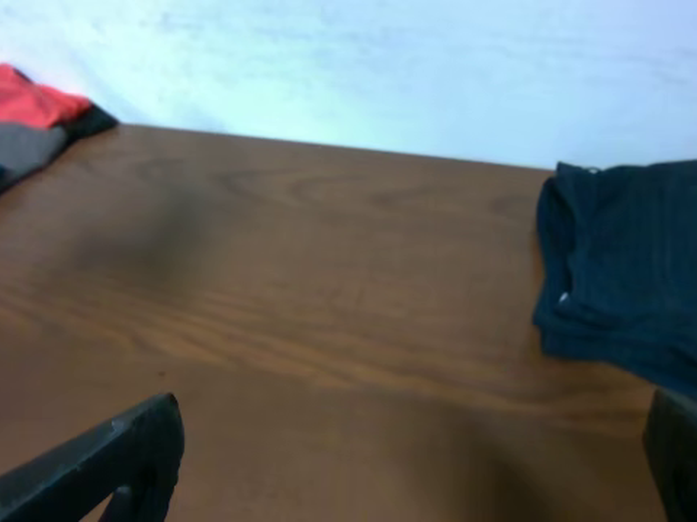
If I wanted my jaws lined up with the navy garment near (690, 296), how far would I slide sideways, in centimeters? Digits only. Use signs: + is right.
24

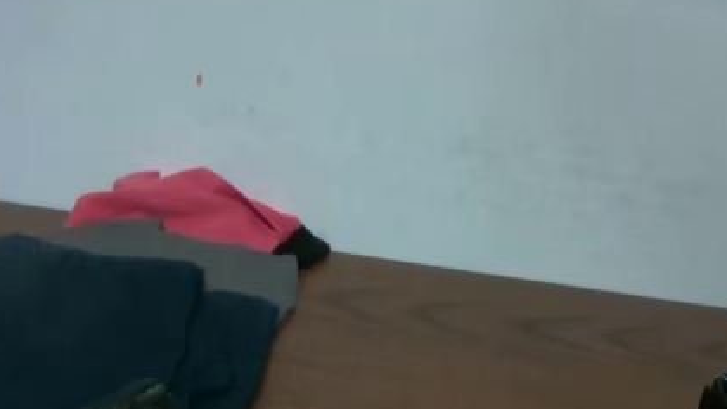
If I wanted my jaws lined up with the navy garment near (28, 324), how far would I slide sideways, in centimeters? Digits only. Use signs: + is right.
-27

